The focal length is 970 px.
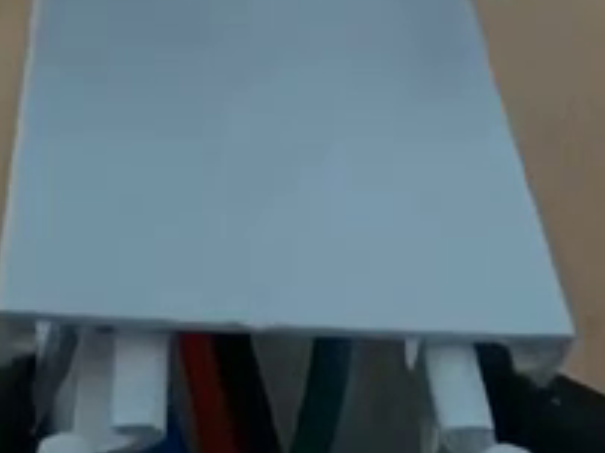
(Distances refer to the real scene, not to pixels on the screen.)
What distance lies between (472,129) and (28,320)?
5.1 cm

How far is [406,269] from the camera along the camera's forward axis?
93mm

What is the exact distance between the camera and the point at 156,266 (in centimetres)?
8.8

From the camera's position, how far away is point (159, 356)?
0.084 metres

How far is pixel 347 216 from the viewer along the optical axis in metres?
0.096

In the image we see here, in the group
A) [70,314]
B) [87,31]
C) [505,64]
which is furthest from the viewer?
[505,64]

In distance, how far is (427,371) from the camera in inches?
3.54

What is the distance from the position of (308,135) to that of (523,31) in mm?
110

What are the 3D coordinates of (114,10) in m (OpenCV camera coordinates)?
(-0.021, -0.025, 0.107)

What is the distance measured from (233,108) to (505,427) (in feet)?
0.135

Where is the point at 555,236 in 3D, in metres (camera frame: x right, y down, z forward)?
(0.040, 0.002, 0.163)

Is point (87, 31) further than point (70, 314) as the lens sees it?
Yes

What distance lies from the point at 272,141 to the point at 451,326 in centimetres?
2.6

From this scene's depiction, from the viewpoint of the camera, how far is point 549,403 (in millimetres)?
90

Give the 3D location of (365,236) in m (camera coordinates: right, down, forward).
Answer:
(0.006, 0.001, 0.094)

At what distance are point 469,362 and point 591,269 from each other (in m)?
0.077

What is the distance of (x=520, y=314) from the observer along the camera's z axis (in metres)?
0.091

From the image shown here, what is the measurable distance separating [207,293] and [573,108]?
0.384 feet

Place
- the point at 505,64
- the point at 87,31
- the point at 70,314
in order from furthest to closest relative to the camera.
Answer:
the point at 505,64, the point at 87,31, the point at 70,314

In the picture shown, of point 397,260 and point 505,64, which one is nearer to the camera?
point 397,260

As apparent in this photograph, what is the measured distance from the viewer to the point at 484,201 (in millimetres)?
99

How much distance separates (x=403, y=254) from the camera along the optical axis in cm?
9.4
